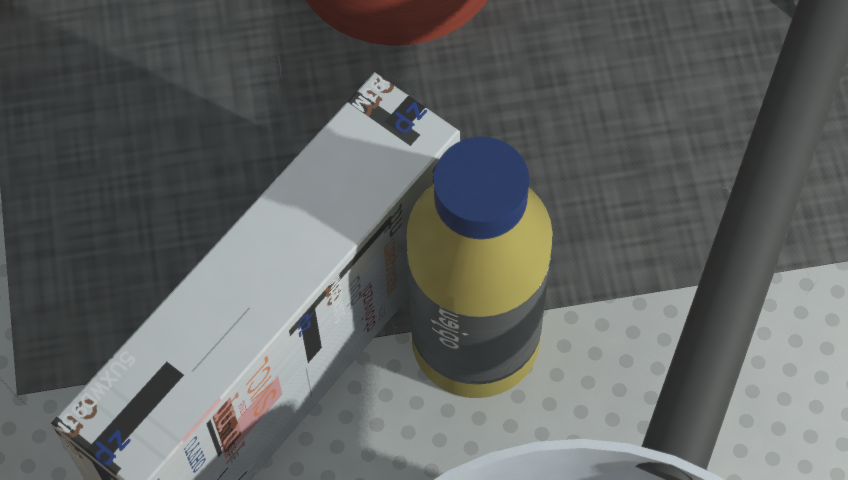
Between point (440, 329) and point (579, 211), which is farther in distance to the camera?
point (579, 211)

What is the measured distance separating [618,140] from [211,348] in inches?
8.35

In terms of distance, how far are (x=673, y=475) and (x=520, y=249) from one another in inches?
3.42

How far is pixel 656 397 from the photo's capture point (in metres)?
0.69

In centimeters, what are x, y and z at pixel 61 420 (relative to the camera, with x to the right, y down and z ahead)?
(-11.7, 5.8, 58.9)

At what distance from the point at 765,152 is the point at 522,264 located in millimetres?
88

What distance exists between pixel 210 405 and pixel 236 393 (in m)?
0.01

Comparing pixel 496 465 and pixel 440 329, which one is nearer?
pixel 496 465

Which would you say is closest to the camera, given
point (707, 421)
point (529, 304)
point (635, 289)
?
point (707, 421)

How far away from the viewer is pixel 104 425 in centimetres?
58.8

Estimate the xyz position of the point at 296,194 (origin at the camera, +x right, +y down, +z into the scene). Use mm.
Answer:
(-43, -15, 622)

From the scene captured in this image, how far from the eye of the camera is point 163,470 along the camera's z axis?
58.6cm

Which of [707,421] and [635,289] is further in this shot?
[635,289]

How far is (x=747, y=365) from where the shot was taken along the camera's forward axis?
69.1 centimetres

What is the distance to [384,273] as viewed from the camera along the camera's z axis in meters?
0.66

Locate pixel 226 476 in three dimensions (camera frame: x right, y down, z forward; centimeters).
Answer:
(-7.0, 8.3, 64.5)

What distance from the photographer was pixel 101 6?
0.76m

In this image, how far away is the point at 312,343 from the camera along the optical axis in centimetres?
63.6

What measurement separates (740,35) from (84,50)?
0.27 m

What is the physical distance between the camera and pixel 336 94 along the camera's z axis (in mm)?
742

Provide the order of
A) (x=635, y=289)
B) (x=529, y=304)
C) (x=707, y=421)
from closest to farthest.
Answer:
(x=707, y=421) → (x=529, y=304) → (x=635, y=289)

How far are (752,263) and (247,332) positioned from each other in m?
0.17

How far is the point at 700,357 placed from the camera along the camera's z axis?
0.58 meters
